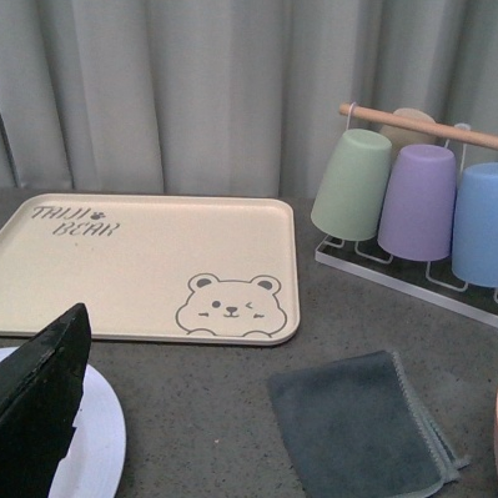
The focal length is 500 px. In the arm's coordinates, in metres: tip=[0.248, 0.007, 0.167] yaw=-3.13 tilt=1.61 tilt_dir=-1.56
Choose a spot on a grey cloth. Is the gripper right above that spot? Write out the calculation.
Grey cloth: pixel (361, 436)
Where the gripper would land: below the picture
Error right in the picture: about 0.079 m
Error up in the picture: about 0.183 m
Picture right, in the arm's axes = (cos(yaw), sin(yaw)) = (cos(-3.13), sin(-3.13)) = (-1.000, -0.012)
Picture up, in the arm's axes = (-sin(yaw), cos(yaw)) = (0.012, -1.000)
Move = error right * picture right + error up * picture up = 0.079 * (-1.000, -0.012) + 0.183 * (0.012, -1.000) = (-0.077, -0.184) m
Target = tip + move = (0.248, 0.007) + (-0.077, -0.184) = (0.171, -0.177) m
Distance to move = sqrt((-0.077)^2 + (-0.184)^2) = 0.199 m
Lined up (within 0.02 m)? 0.199 >= 0.02, so no
